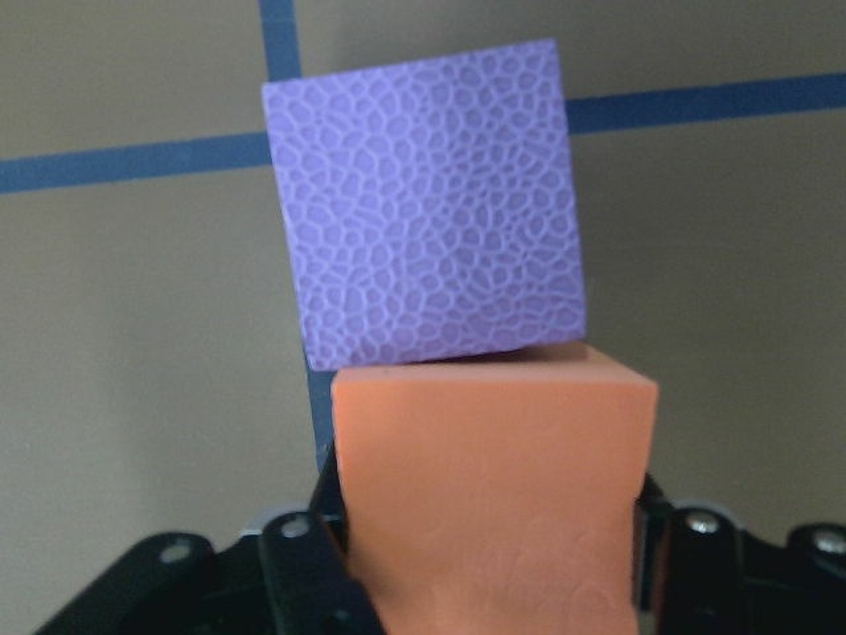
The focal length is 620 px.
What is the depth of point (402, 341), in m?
0.122
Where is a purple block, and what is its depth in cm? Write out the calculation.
Position in the image: (423, 217)
Opposite edges: (408, 64), (450, 356)
Size in pixels = √((450 − 408)² + (356 − 64)²) = 295 px
Physical size ≈ 5.5 cm
Distance from the camera = focal length × physical size / size in pixels = 620 × 5.5 / 295 = 11.6 cm
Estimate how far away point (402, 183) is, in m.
0.116
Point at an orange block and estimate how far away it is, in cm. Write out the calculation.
Position in the image: (492, 503)
Opposite edges: (343, 490), (639, 490)
Size in pixels = 639 − 343 = 296 px
Physical size ≈ 5.8 cm
Distance from the camera = focal length × physical size / size in pixels = 620 × 5.8 / 296 = 12.1 cm
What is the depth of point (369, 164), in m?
0.116
